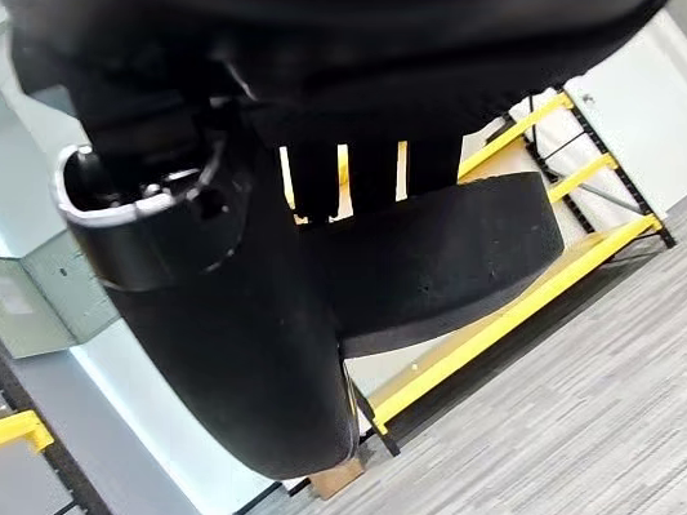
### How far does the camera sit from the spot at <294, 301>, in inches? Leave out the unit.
2.6

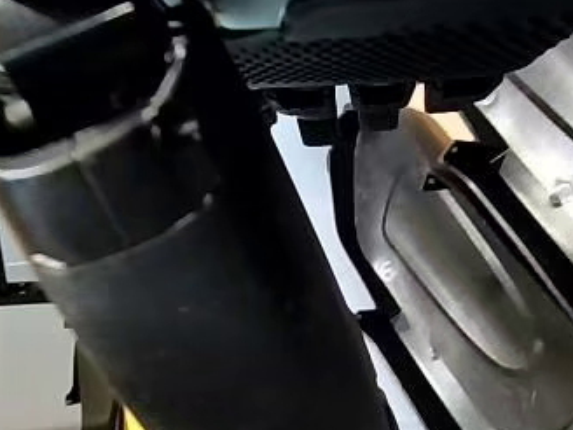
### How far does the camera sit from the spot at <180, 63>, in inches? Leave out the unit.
2.1

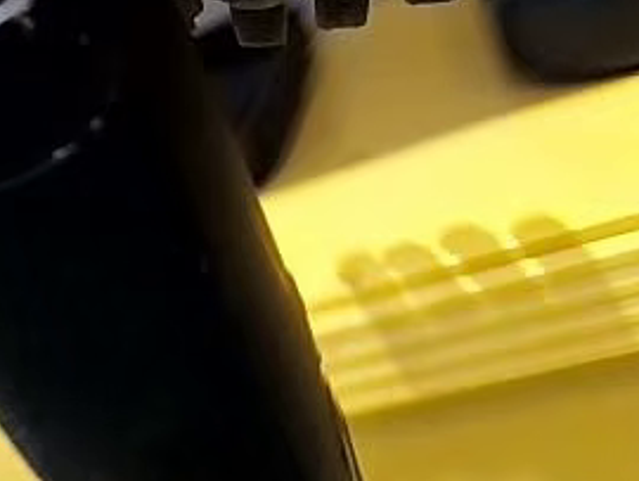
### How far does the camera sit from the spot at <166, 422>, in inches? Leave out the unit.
2.6

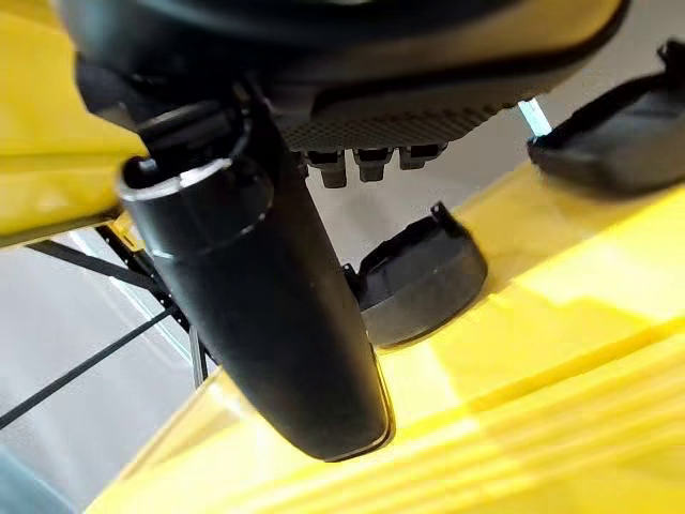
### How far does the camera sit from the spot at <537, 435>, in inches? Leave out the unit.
5.0

